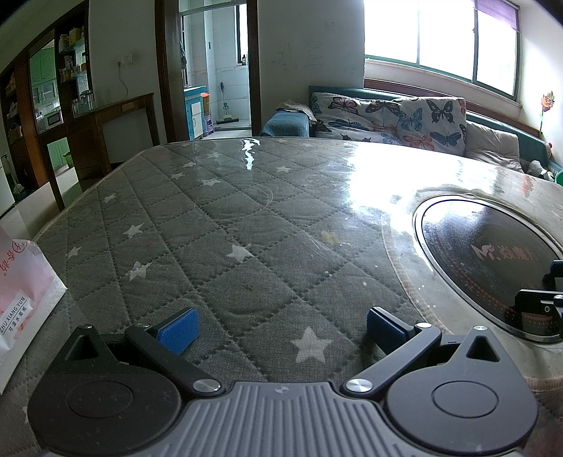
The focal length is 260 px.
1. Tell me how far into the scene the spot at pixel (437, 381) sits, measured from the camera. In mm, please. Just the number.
58
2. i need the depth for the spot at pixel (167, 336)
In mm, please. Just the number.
109
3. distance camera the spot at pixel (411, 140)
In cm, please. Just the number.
154.1
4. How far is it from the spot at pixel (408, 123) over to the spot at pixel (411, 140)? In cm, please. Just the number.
12.5
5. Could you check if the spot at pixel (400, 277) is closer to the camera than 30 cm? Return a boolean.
true
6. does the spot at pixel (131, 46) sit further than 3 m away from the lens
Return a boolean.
false
